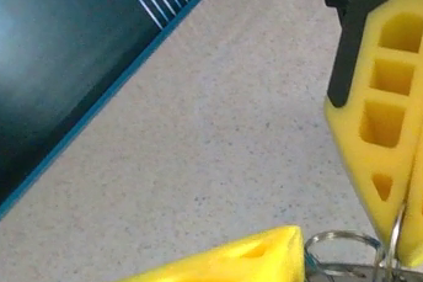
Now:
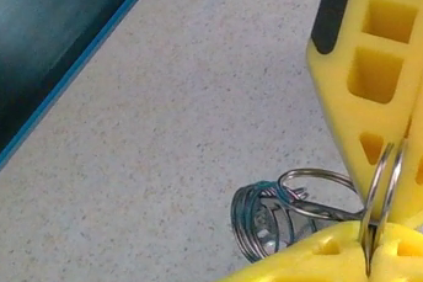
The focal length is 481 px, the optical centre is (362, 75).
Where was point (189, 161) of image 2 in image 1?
[186, 216]
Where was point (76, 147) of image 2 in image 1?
[77, 199]
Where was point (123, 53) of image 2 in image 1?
[131, 106]
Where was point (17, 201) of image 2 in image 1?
[12, 253]
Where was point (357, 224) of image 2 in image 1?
on the gripper
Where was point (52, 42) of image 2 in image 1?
[64, 94]
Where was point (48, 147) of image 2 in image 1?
[49, 198]
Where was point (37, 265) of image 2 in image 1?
out of view
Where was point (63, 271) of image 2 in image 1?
out of view
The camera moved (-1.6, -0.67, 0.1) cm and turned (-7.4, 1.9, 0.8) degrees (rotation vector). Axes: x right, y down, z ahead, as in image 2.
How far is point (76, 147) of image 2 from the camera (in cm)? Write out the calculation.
Match in image 1: (77, 199)
Lens distortion: too large to triangulate
Depth by eye ≈ 55.1 cm
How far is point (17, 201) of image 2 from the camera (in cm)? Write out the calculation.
Match in image 1: (12, 253)
Lens distortion: too large to triangulate
Depth by eye ≈ 52.3 cm
